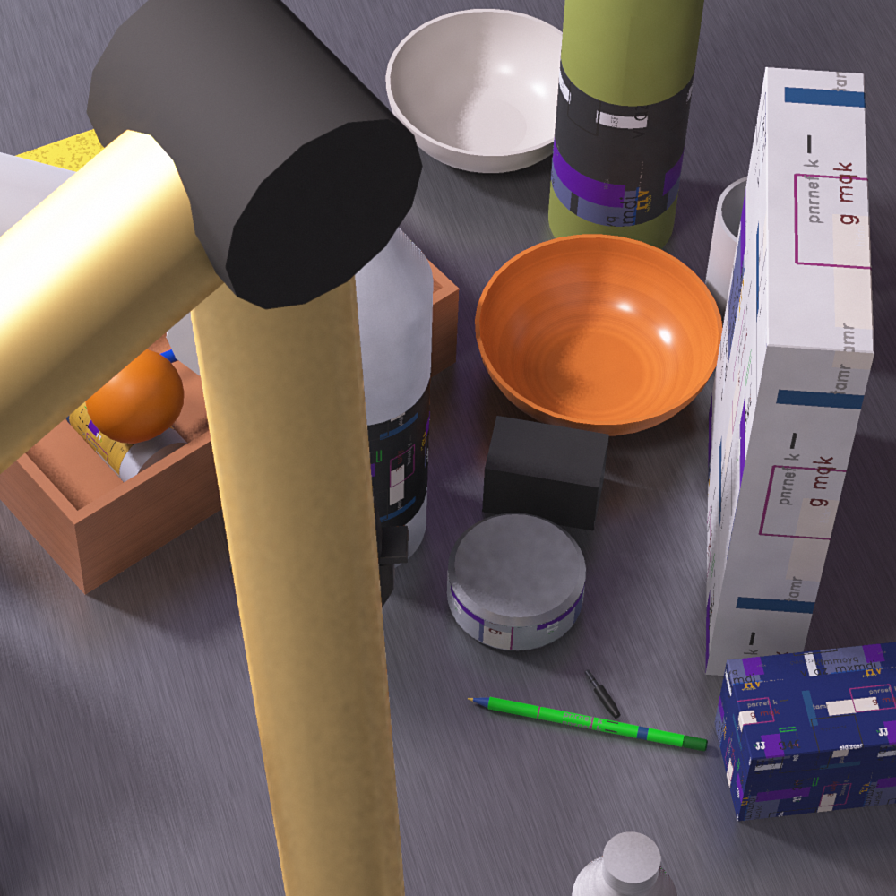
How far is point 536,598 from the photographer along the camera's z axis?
1.62 meters

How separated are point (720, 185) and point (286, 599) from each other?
36.92 inches

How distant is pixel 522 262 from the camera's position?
1.77m

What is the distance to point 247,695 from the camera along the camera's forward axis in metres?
1.61

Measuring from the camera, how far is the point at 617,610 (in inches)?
65.27

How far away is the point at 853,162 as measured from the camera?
1458mm

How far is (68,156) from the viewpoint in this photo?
1828 millimetres

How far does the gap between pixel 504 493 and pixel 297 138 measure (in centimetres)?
90.2

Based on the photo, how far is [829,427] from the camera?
1.43 metres

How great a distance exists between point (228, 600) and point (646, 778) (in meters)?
0.28

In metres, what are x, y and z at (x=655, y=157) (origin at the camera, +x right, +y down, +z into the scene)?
(0.137, -0.191, 1.752)

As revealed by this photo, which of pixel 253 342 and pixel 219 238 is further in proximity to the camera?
pixel 253 342

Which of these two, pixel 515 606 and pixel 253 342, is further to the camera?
pixel 515 606

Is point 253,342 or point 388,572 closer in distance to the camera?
point 253,342

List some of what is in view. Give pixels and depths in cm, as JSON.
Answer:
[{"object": "pen", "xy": [592, 723], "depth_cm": 160.0}, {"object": "block", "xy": [545, 472], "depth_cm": 166.3}]

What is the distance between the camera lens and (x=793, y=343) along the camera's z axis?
4.523 feet

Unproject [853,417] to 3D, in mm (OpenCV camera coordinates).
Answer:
(216, -16, 1421)

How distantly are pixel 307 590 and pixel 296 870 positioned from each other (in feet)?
0.82
